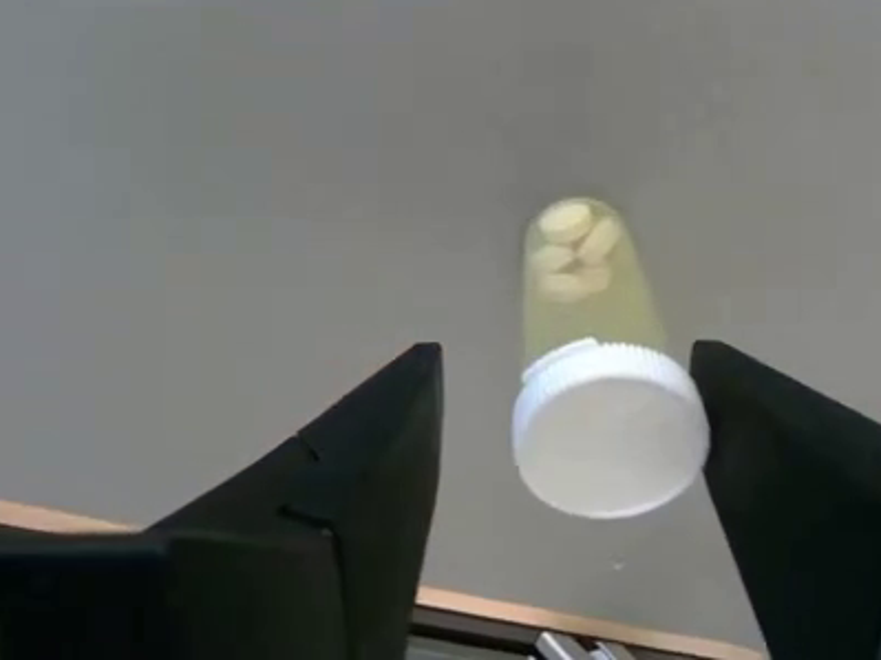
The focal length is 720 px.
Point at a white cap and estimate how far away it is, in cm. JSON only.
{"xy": [610, 416], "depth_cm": 9.4}
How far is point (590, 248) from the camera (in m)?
0.135
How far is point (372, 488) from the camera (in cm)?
6.9
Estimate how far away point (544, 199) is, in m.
0.144
